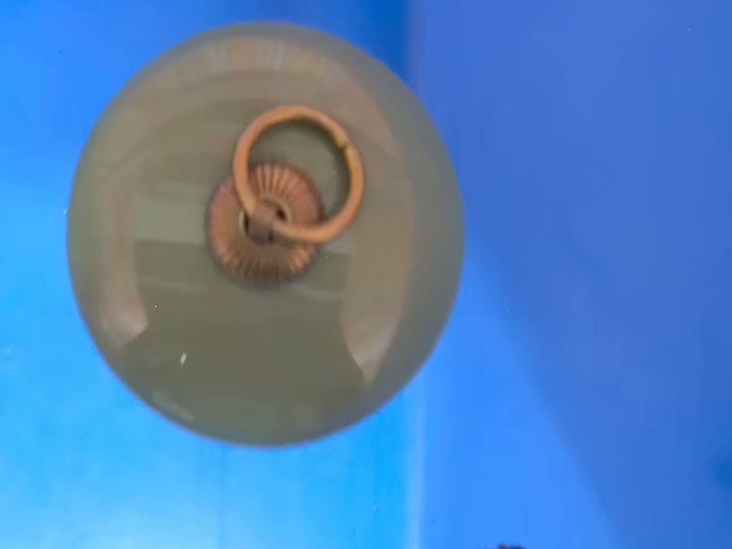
Give me the depth of the surface at x=227, y=107.
Answer:
about 10.1 centimetres
How much distance separates the camera from the surface at x=368, y=104?
Answer:
about 11.4 centimetres
Estimate how far from the lens the surface at x=349, y=105 is.
Answer:
about 11.2 centimetres
Is the surface at x=251, y=508 set back farther from the camera than the surface at x=305, y=424?
Answer:
yes
